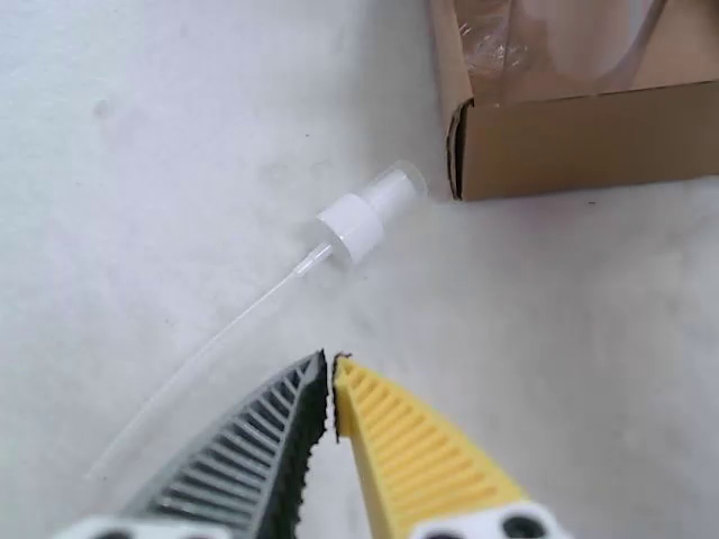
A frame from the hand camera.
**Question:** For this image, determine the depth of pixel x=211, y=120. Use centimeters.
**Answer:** 23.6 cm

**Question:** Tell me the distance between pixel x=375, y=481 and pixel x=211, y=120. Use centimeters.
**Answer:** 19.4 cm

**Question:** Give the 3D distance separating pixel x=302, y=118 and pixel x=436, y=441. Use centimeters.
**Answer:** 17.2 cm

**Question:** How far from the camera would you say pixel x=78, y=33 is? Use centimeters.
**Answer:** 27.5 cm

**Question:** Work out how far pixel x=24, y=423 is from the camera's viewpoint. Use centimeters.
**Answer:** 18.0 cm

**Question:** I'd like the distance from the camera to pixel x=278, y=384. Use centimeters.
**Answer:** 11.6 cm

